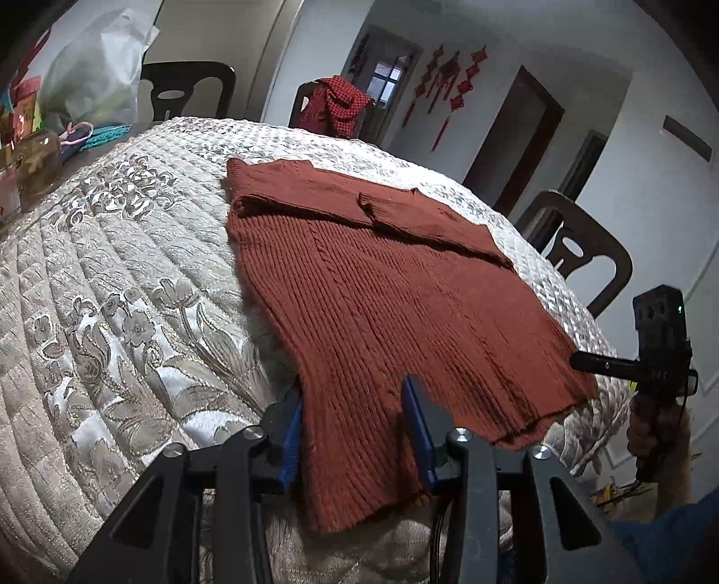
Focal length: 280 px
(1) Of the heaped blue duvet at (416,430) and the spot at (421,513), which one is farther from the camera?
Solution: I'd need a view that shows the heaped blue duvet, and this one doesn't.
